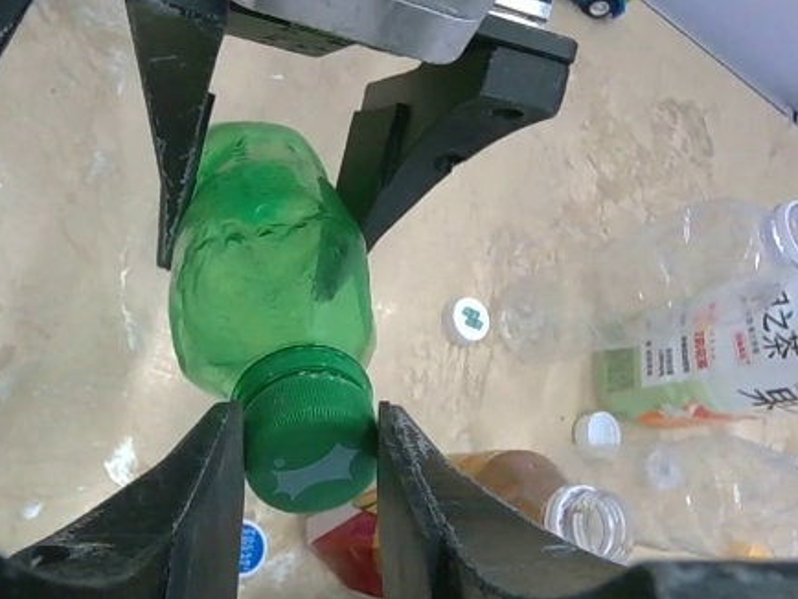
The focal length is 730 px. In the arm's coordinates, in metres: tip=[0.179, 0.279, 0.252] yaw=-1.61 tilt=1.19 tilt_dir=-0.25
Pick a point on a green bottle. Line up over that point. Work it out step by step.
Green bottle: pixel (269, 296)
Spot straight below the gripper: (311, 421)
Gap right in the picture ≈ -0.001 m
Gap up in the picture ≈ 0.033 m
Picture right, in the arm's axes = (cos(yaw), sin(yaw)) = (cos(-1.61), sin(-1.61)) = (-0.039, -0.999)
Picture up, in the arm's axes = (-sin(yaw), cos(yaw)) = (0.999, -0.039)
Move = gap right × picture right + gap up × picture up = -0.001 × (-0.039, -0.999) + 0.033 × (0.999, -0.039) = (0.033, 0.000) m
Goal = tip + move = (0.179, 0.279) + (0.033, 0.000) = (0.212, 0.279) m
Distance to move = √(0.033² + 0.000²) = 0.033 m
Already lined up (within 0.02 m)? 0.033 ≥ 0.02, so no
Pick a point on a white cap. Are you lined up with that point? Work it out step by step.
White cap: pixel (594, 429)
Spot straight below the gripper: (311, 421)
Gap right in the picture ≈ 0.328 m
Gap up in the picture ≈ 0.044 m
Picture right, in the arm's axes = (cos(yaw), sin(yaw)) = (cos(-1.61), sin(-1.61)) = (-0.039, -0.999)
Picture up, in the arm's axes = (-sin(yaw), cos(yaw)) = (0.999, -0.039)
Move = gap right × picture right + gap up × picture up = 0.328 × (-0.039, -0.999) + 0.044 × (0.999, -0.039) = (0.031, -0.329) m
Goal = tip + move = (0.179, 0.279) + (0.031, -0.329) = (0.210, -0.050) m
Distance to move = √(0.031² + (-0.329)²) = 0.330 m
Lined up (within 0.02 m)? 0.330 ≥ 0.02, so no
